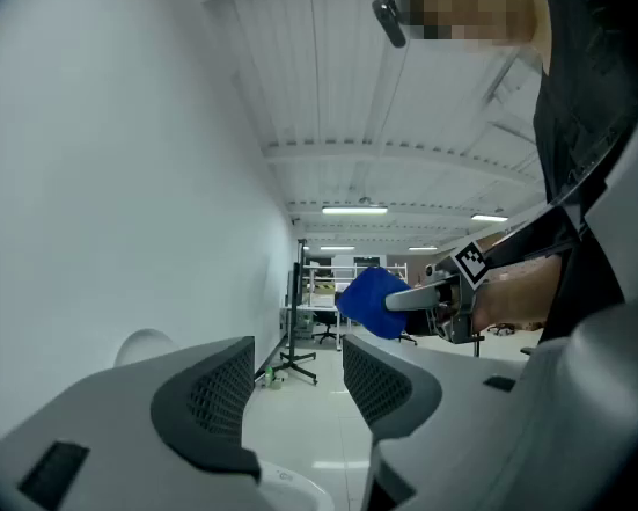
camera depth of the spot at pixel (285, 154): 198.0 centimetres
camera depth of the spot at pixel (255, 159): 167.8 centimetres
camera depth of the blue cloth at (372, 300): 23.8 centimetres
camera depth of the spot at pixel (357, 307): 24.1 centimetres
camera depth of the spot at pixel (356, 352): 10.1 centimetres
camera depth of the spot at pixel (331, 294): 320.6 centimetres
